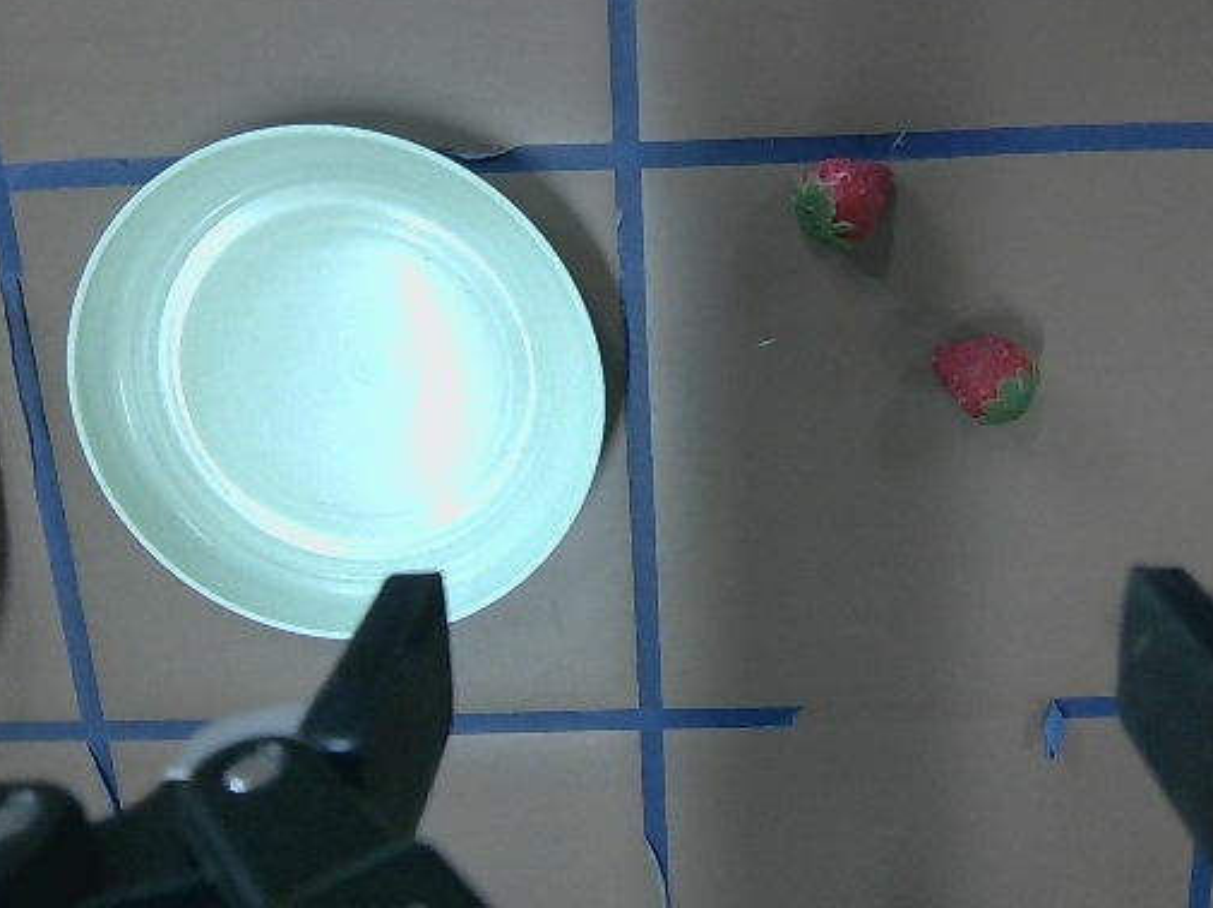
1. Could you tell me whether the strawberry seen at x=844, y=198 would fit into a gap 2 centimetres wide? Answer yes or no.
No.
2. How far from the camera would you say the plate seen at x=337, y=366 is?
Approximately 43 centimetres.
